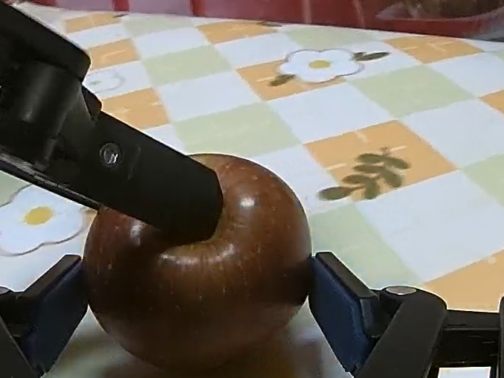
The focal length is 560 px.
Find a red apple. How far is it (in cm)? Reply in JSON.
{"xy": [180, 303], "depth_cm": 11.5}
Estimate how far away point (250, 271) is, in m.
0.12
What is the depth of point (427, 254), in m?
0.19
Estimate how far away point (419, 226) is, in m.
0.20
